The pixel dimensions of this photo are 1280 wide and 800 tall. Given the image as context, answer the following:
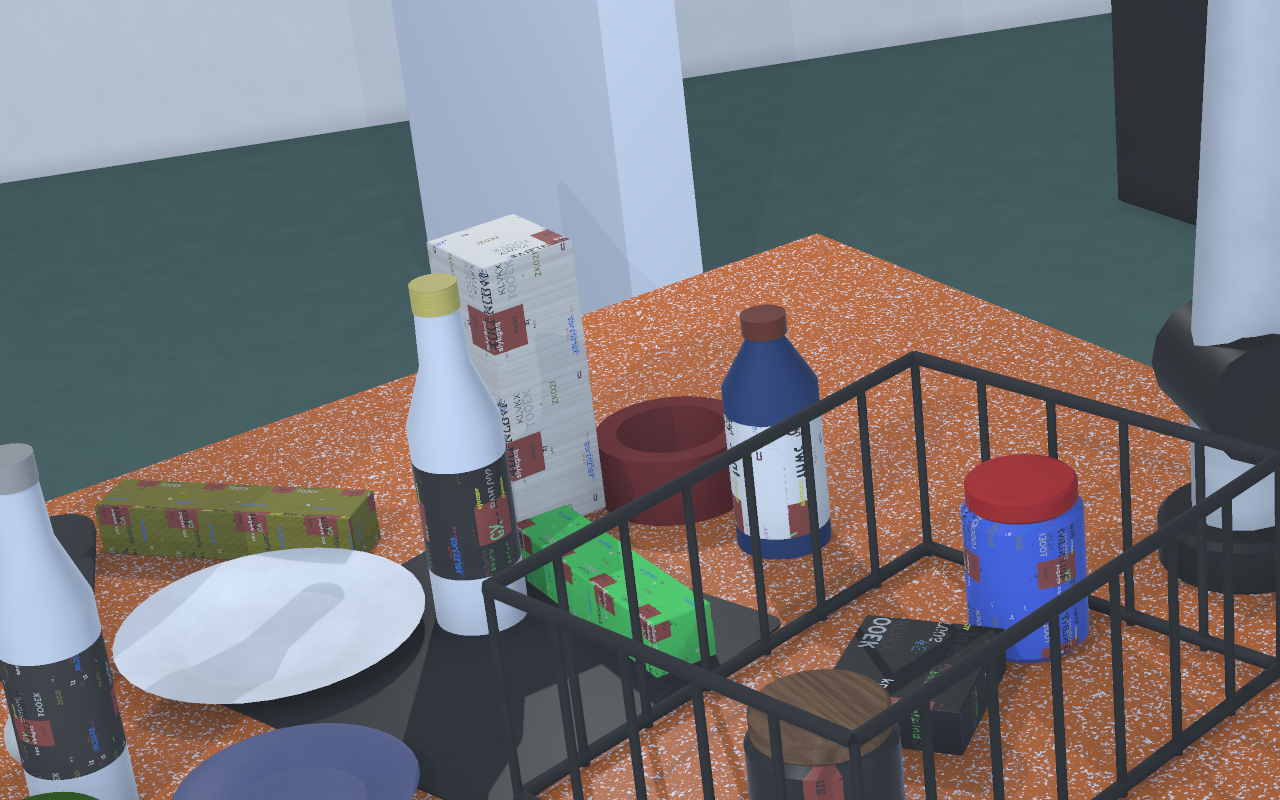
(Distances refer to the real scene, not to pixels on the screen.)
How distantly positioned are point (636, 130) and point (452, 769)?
73.32 inches

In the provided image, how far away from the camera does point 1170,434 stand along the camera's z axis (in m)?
1.501

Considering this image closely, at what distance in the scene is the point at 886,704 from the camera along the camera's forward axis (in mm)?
1340

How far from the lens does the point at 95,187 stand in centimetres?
468.9

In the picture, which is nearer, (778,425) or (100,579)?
(778,425)

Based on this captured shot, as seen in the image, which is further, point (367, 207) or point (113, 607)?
point (367, 207)

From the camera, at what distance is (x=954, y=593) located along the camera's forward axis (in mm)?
1646

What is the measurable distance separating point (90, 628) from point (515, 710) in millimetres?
264

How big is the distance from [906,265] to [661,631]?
7.882 ft

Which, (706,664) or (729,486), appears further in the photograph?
(729,486)

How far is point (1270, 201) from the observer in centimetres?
152.0

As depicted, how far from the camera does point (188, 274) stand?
13.868 feet

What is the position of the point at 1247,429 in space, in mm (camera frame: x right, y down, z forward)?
(364, 18, 1561)

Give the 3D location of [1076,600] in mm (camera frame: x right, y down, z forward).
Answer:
(224, 103, 1336)

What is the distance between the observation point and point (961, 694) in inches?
58.11

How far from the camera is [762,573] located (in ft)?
5.168

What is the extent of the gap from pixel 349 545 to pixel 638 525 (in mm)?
197
